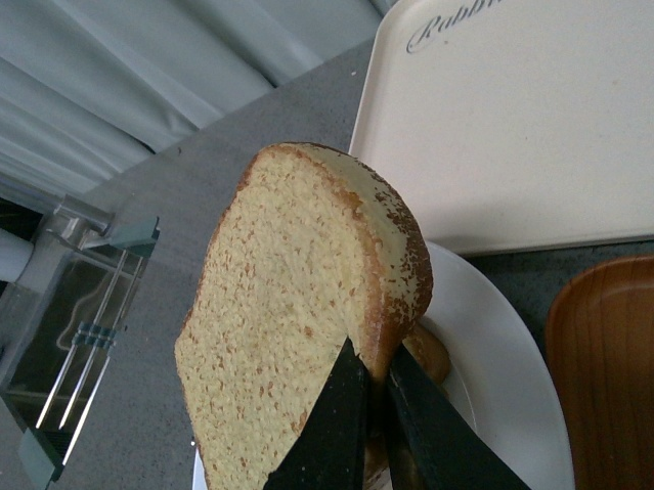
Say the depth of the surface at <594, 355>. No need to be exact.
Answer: About 16 cm.
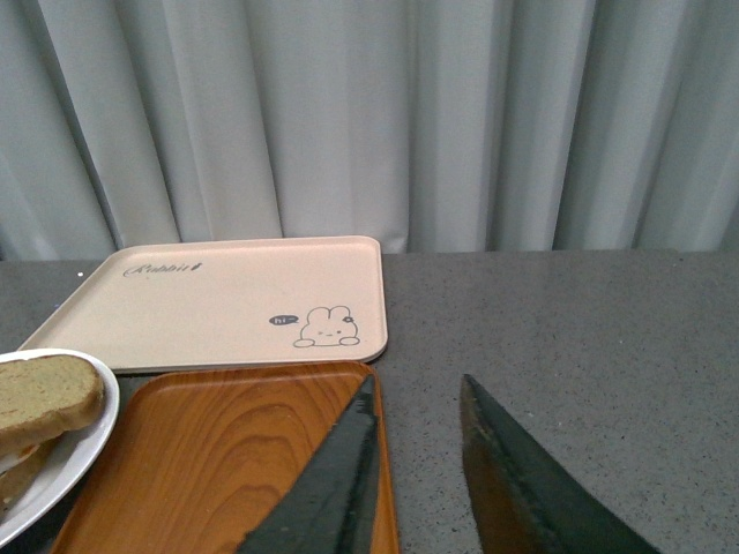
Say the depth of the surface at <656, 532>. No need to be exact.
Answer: About 30 cm.
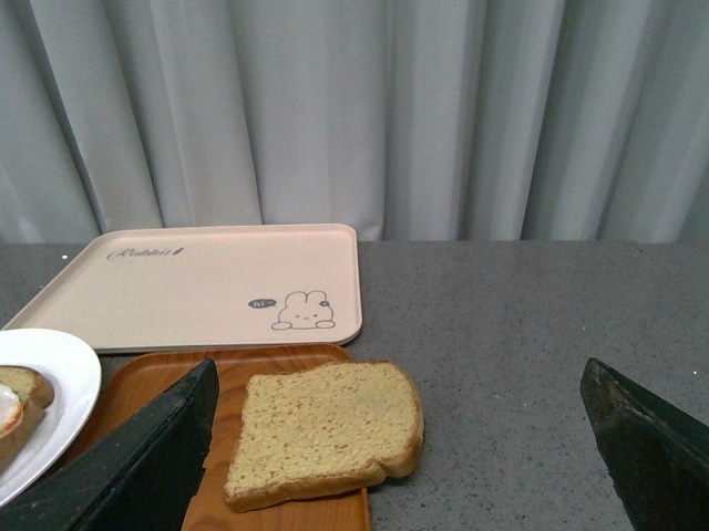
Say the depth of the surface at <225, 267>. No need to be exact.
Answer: About 58 cm.
